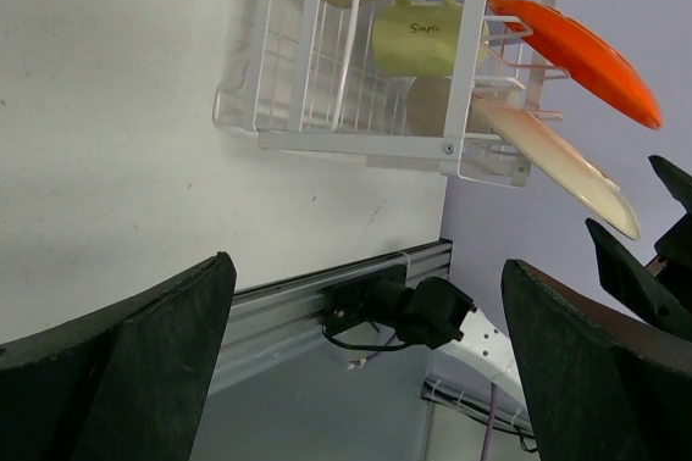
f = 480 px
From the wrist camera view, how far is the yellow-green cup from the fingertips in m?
Around 0.416m to the yellow-green cup.

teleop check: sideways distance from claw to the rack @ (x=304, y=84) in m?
0.060m to the left, more or less.

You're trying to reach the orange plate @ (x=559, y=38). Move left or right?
It's right for the orange plate.

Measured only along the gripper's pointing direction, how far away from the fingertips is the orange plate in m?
I'd say 0.191m.

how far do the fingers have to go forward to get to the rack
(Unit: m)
0.228m or so.

